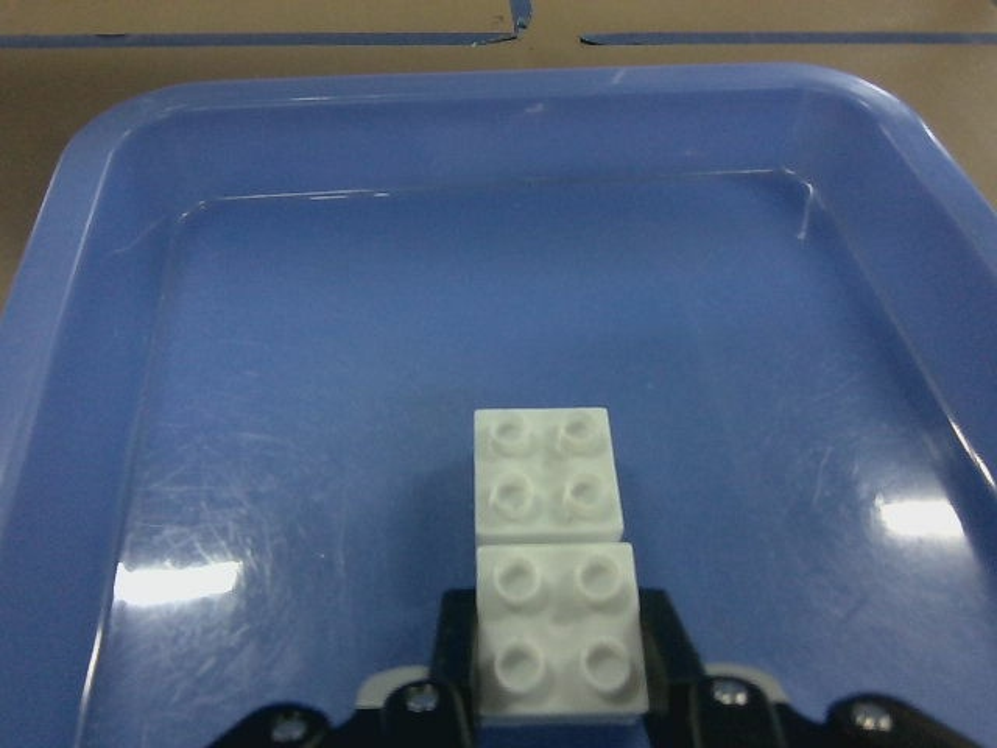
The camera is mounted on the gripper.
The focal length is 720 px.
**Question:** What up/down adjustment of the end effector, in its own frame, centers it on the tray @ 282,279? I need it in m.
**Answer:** 0.082 m up

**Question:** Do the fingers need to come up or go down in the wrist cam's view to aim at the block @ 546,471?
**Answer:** Up

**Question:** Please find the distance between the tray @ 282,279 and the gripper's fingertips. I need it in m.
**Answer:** Approximately 0.133 m

